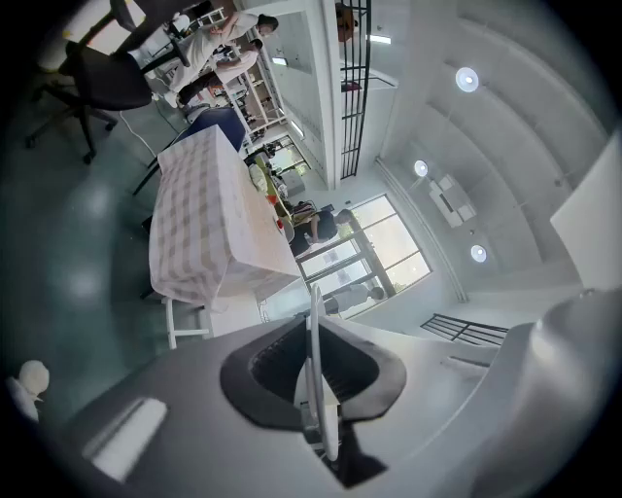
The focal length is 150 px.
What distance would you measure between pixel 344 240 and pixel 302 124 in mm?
4084

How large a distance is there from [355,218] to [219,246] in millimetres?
5210

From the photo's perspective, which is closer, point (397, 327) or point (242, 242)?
point (242, 242)

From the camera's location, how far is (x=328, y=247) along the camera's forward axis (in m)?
5.057

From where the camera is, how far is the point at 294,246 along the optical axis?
205.5 cm

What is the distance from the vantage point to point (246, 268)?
1.235 ft

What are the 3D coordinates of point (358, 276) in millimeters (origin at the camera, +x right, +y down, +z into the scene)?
(1513, 989, 4605)

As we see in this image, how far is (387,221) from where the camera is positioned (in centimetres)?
483.5

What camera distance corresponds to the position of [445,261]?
12.573 ft

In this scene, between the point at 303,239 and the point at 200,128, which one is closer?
the point at 200,128

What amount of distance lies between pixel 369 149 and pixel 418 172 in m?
1.847

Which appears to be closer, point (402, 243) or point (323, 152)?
point (323, 152)

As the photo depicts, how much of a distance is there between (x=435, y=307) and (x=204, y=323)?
5900 mm

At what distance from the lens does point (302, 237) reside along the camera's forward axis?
2.033m

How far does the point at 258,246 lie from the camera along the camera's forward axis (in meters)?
0.461

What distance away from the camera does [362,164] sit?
502.2 cm

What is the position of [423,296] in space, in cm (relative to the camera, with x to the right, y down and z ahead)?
(362.8, 162.3, 398.1)
